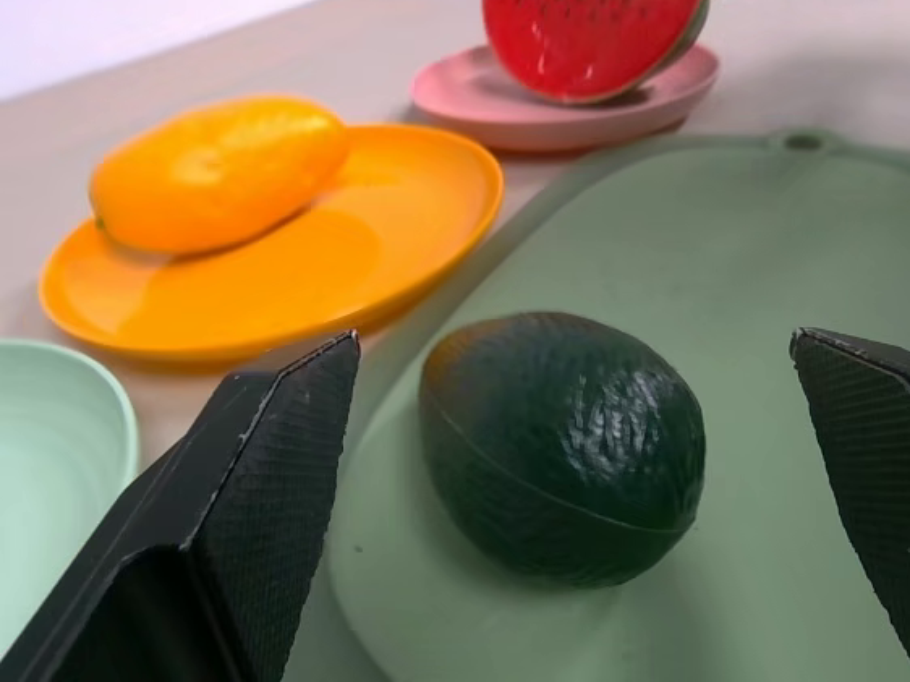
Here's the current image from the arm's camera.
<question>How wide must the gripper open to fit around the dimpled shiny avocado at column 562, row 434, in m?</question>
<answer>Best guess: 0.06 meters.</answer>
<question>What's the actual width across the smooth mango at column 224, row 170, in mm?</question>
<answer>61 millimeters</answer>
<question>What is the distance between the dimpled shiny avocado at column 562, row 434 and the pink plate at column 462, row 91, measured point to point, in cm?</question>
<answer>About 36 centimeters, straight-line.</answer>
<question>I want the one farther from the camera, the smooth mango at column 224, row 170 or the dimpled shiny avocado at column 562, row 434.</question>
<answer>I'd go with the smooth mango.</answer>
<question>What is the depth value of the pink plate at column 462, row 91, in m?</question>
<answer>Roughly 0.44 meters.</answer>
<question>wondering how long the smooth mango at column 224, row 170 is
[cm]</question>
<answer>About 11 centimeters.</answer>
